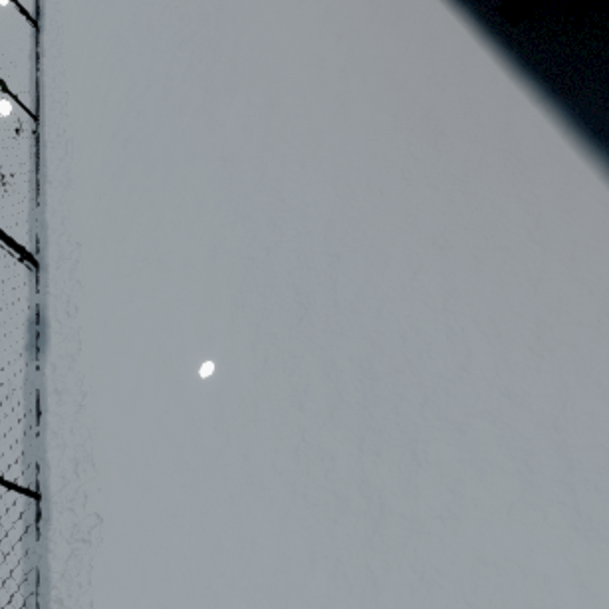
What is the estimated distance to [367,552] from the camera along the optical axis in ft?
9.36

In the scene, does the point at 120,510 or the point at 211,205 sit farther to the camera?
the point at 211,205

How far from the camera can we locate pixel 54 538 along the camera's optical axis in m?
3.40

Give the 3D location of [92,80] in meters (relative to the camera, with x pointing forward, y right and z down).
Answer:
(6.22, -2.13, -2.23)

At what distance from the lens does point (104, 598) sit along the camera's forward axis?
3111 millimetres

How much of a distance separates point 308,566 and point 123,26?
590 centimetres

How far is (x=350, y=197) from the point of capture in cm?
422

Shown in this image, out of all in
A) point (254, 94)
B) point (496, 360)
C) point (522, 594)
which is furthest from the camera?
point (254, 94)

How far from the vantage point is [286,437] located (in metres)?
3.29

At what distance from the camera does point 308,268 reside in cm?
393

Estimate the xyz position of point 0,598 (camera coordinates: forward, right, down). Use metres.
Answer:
(3.26, -1.72, 1.67)

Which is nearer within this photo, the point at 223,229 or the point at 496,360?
the point at 496,360

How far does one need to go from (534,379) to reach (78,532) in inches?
99.3

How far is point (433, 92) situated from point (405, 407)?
2.33 metres

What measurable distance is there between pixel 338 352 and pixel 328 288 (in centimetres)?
46

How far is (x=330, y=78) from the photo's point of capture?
5.07m

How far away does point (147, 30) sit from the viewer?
6.46 metres

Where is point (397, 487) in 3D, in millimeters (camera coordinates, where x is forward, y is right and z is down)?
(2988, 407, 842)

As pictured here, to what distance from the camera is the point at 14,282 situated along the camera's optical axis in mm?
4828

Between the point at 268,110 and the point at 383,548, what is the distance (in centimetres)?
360

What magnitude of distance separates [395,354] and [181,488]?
1.34 meters

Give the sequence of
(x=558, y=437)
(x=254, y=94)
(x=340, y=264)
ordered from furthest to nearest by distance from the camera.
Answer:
(x=254, y=94), (x=340, y=264), (x=558, y=437)

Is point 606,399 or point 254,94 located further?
point 254,94
